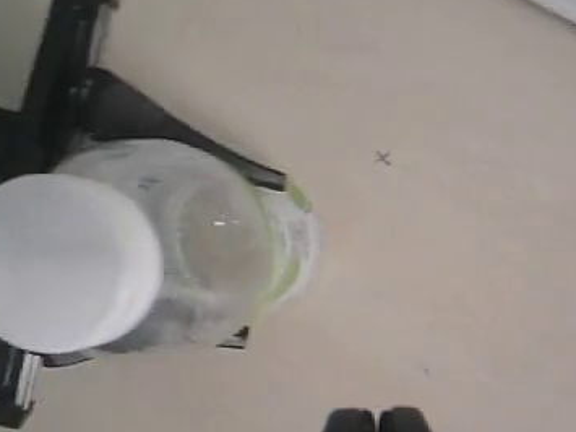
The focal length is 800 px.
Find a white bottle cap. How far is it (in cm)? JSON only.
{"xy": [59, 254], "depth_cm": 17.7}
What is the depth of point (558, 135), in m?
0.384
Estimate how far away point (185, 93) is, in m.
0.425
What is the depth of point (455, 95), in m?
0.396
